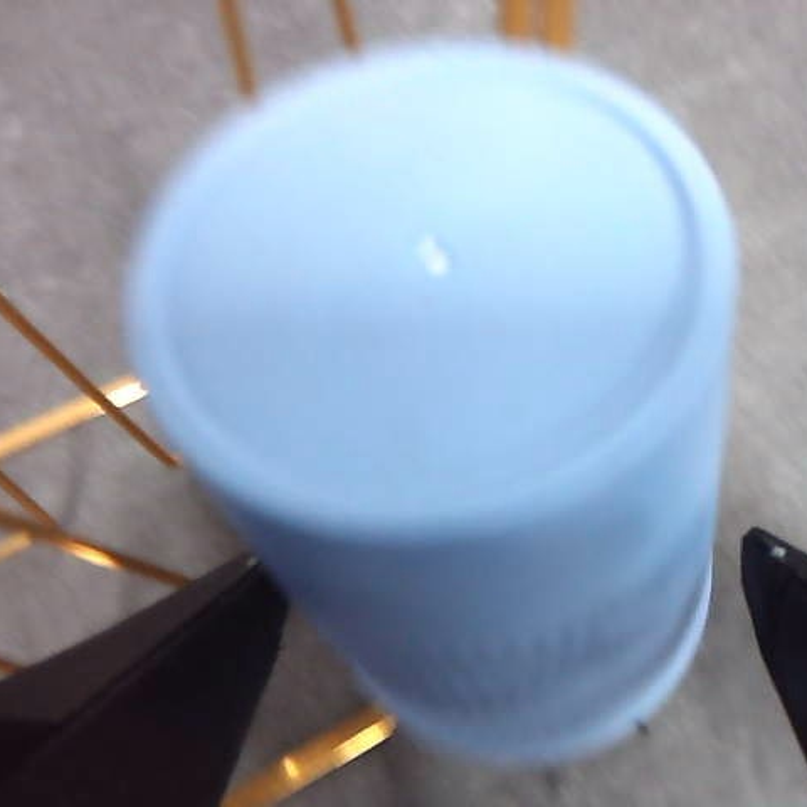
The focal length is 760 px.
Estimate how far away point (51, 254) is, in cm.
27.1
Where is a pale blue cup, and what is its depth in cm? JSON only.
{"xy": [432, 284], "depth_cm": 8.7}
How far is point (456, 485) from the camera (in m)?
0.078
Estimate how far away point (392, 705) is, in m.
0.136
